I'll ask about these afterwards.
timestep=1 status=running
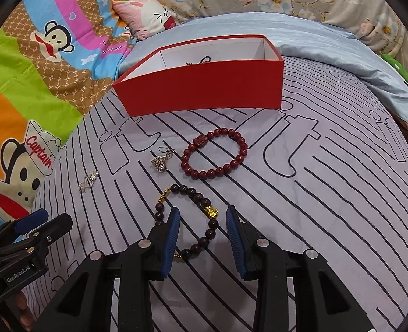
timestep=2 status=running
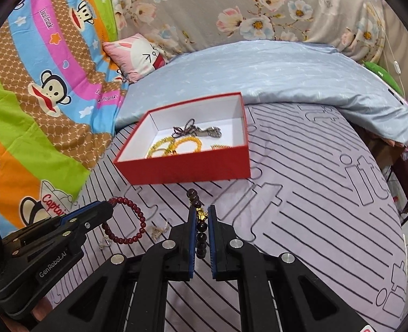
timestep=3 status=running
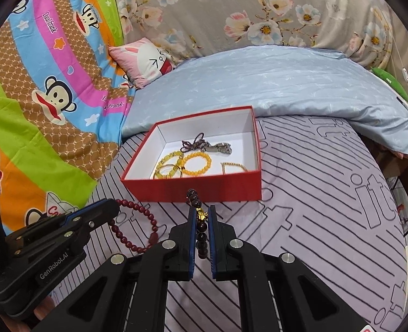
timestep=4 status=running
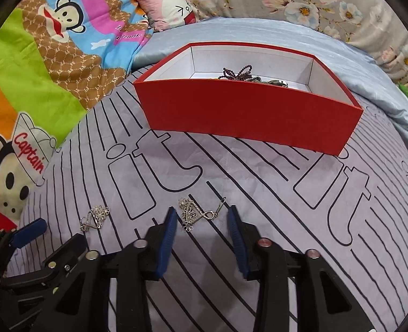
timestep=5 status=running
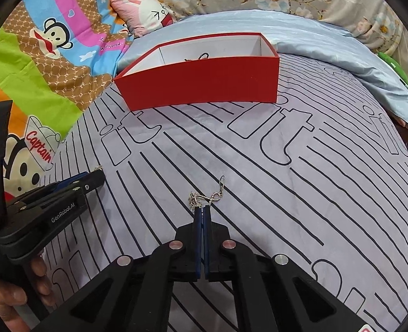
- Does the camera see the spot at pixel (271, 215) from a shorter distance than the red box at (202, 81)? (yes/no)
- Yes.
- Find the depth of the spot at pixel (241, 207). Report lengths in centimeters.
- Approximately 13.3 centimeters.
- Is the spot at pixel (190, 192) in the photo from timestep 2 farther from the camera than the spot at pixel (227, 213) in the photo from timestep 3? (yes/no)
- No.
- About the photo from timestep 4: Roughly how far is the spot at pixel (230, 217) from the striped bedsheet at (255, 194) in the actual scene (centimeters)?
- Approximately 3.3 centimeters.
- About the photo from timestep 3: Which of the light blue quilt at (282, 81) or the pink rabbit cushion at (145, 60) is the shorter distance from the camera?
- The light blue quilt.
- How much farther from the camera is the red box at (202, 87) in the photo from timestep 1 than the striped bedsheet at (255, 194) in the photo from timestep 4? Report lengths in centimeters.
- 5.2 centimeters.
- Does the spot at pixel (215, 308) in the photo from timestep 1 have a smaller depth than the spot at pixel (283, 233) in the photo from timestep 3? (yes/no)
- Yes.
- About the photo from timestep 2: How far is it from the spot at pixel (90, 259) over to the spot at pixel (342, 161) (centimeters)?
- Approximately 47.6 centimeters.
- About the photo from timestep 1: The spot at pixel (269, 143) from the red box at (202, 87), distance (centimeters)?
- Approximately 10.3 centimeters.
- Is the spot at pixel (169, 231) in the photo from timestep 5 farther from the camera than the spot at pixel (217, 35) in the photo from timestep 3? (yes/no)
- No.
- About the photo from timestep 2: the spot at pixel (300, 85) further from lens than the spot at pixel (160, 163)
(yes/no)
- Yes.
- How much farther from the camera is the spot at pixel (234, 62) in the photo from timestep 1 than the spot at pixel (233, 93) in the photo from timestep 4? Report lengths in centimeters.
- 2.1 centimeters.
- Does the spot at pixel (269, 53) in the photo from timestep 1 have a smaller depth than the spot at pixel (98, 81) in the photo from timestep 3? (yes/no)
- Yes.
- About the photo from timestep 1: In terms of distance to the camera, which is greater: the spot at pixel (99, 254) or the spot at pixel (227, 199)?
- The spot at pixel (227, 199).
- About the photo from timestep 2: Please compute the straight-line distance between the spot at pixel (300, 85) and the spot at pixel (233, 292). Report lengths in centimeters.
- Approximately 49.0 centimeters.
